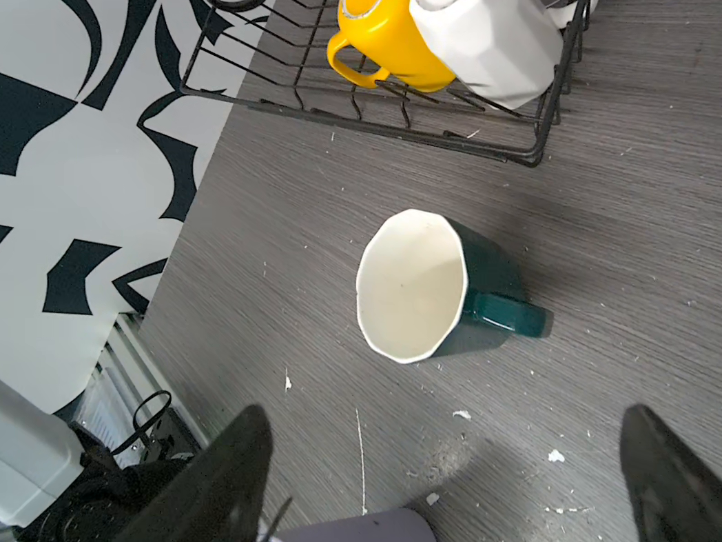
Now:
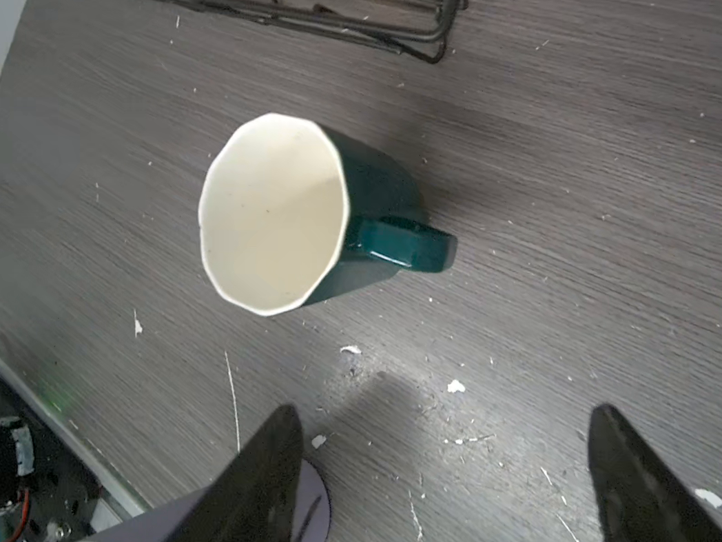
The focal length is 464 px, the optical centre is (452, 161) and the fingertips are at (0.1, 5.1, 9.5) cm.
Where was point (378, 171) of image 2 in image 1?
[490, 254]
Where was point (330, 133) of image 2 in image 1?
[453, 224]
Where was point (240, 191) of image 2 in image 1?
[385, 268]
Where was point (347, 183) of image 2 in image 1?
[466, 263]
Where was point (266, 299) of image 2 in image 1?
[403, 351]
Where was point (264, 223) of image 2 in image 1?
[401, 294]
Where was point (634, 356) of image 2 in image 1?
out of view
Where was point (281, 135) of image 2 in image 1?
[416, 225]
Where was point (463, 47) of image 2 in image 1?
[557, 153]
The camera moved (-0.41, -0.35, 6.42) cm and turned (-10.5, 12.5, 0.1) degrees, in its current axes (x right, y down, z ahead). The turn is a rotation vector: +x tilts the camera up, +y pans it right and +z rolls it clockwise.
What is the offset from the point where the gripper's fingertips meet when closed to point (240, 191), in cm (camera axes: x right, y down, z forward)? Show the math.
Match in image 1: (385, 268)
Lens distortion: small
Without the rotation = (385, 268) rotated by (10.5, -12.5, -0.1) degrees = (280, 185)
Parallax in x = 280 − 240 = 40 px
Pixels from centre = 280 − 452 = -172 px
Depth = (focal length × move right − pixels from centre × move ahead) ÷ parallax = (464 × (-0.41) − (-172) × 6.42) ÷ 40 = (-190.24 − (-1104.24)) ÷ 40 = 914 ÷ 40 = 22.9 cm
Right of the camera = (x − centre x) × depth ÷ focal length = (240 − 452) × 22.9 ÷ 464 = -10.5 cm
Down from the camera = (y − centre y) × depth ÷ focal length = (191 − 161) × 22.9 ÷ 464 = 1.5 cm
From the fingertips = (right, down, depth) − fingertips = (-10.5, 1.5, 22.9) − (0.1, 5.1, 9.5) = (-10.6, -3.6, 13.4) cm
Between the fingers? no
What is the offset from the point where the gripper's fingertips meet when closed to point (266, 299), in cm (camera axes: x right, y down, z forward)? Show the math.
Match in image 1: (403, 351)
Lens distortion: small
Without the rotation = (403, 351) rotated by (10.5, -12.5, -0.1) degrees = (302, 264)
Parallax in x = 302 − 266 = 36 px
Pixels from centre = 302 − 452 = -150 px
Depth = (focal length × move right − pixels from centre × move ahead) ÷ parallax = (464 × (-0.41) − (-150) × 6.42) ÷ 36 = (-190.24 − (-963)) ÷ 36 = 772.76 ÷ 36 = 21.5 cm
Right of the camera ≈ -8.6 cm
Down from the camera ≈ 6.0 cm
From the fingertips = (right, down, depth) − fingertips = (-8.6, 6.0, 21.5) − (0.1, 5.1, 9.5) = (-8.7, 0.9, 12.0) cm
Between the fingers? no
